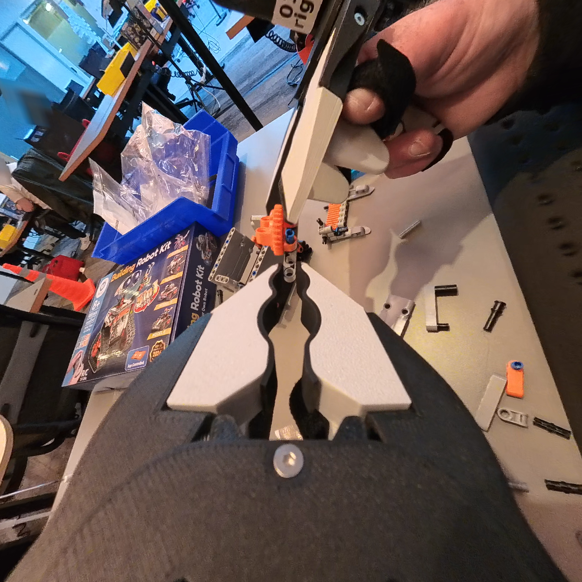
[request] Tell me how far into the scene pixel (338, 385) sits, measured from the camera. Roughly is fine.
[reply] 7 cm
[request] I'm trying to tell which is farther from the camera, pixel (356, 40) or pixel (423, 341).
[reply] Pixel (423, 341)
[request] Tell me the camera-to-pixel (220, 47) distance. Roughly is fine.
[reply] 343 cm
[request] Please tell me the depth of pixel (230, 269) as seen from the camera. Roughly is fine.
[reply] 30 cm
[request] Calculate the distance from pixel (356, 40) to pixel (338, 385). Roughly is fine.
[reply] 15 cm
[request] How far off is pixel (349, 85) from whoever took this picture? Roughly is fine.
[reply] 13 cm
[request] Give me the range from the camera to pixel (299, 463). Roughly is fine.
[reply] 5 cm
